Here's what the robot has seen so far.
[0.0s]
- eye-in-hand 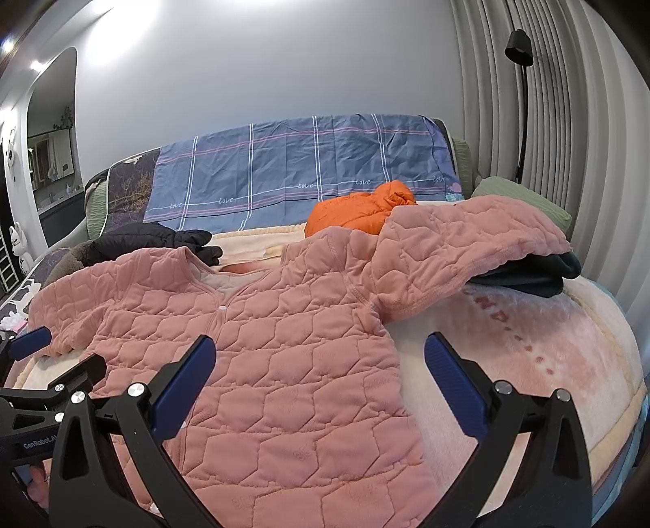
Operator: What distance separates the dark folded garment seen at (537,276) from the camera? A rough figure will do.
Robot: 0.29 meters
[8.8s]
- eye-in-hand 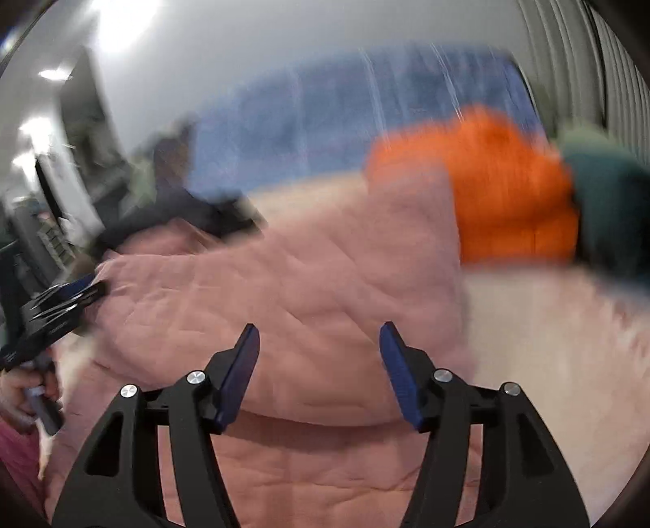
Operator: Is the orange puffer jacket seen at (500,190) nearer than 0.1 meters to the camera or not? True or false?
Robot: false
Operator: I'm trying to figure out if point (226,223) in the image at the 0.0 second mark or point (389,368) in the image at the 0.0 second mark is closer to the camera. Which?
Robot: point (389,368) in the image at the 0.0 second mark
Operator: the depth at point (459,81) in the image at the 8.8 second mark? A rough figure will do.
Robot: 0.66 meters
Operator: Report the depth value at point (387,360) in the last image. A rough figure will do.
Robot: 0.10 meters
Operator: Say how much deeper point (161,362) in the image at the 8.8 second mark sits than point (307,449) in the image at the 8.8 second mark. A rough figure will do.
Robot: 0.03 meters
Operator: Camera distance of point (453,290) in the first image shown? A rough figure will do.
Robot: 0.23 meters
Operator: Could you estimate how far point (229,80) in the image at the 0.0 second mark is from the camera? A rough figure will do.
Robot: 1.02 meters
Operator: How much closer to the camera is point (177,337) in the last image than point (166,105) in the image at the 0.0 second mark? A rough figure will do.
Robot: 0.86 meters
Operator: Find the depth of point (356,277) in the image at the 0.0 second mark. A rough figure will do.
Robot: 0.32 meters
